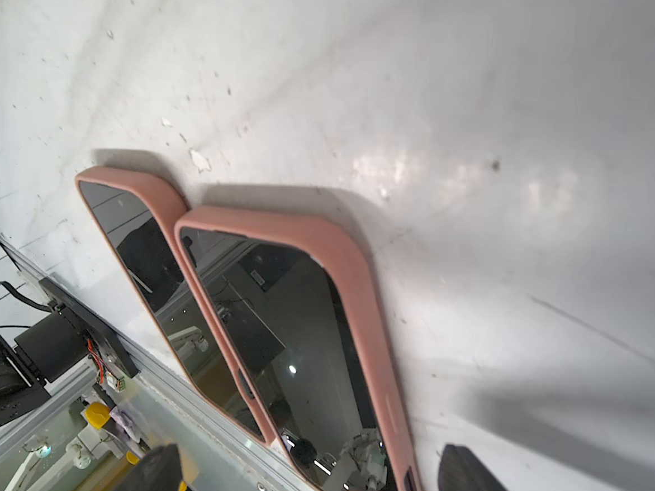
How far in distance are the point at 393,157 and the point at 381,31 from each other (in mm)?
21

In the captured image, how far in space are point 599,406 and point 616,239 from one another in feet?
0.12

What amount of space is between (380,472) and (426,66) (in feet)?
0.39

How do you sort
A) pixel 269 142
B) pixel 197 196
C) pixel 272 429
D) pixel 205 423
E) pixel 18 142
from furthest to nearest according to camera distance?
pixel 205 423
pixel 18 142
pixel 272 429
pixel 197 196
pixel 269 142

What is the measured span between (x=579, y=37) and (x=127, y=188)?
0.420 feet

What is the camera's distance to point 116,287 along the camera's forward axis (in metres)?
0.26

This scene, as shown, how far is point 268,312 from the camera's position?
0.12 meters

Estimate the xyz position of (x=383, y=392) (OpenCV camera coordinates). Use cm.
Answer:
(1.6, 3.9, 10.7)

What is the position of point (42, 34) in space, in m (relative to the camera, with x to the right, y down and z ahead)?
(-0.100, -0.069, 0.128)

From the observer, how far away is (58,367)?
1.327 ft

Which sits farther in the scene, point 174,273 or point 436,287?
point 174,273

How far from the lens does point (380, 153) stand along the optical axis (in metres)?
0.07

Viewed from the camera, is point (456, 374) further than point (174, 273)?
No

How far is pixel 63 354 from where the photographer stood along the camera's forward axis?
1.334ft

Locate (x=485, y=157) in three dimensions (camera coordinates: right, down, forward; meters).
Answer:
(0.026, -0.013, 0.063)

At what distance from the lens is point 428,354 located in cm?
9.8

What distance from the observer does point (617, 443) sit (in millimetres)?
77

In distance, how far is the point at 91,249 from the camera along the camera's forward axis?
0.818 feet

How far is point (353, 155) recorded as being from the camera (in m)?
0.08

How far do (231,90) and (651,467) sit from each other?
4.50 inches

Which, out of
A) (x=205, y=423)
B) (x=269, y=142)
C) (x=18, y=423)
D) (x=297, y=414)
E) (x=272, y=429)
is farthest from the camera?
(x=18, y=423)

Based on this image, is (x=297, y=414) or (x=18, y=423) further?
(x=18, y=423)

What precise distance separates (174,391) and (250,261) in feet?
0.92
